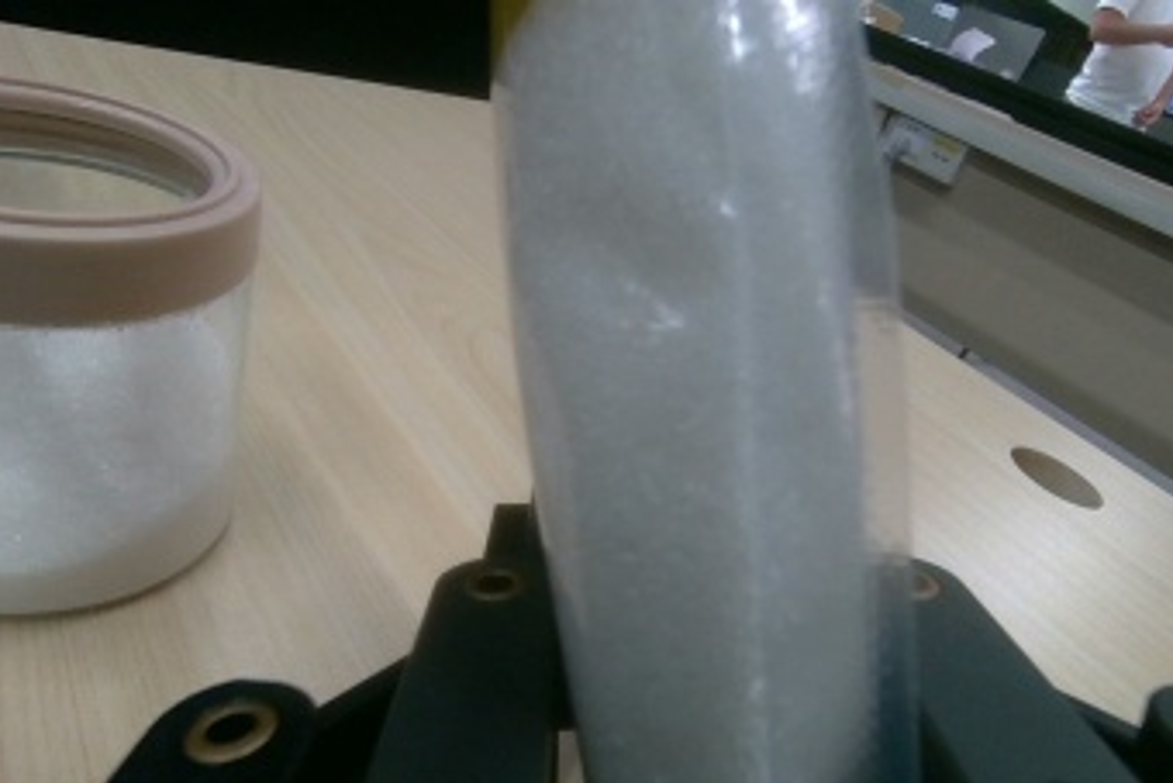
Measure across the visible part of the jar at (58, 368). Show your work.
True size ~ 11.5 cm
Endpoints: (58, 87), (58, 612)
Apparent size = 612 - 87 = 525 px
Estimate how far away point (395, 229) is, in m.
0.390
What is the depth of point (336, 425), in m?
0.250
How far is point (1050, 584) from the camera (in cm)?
30.3
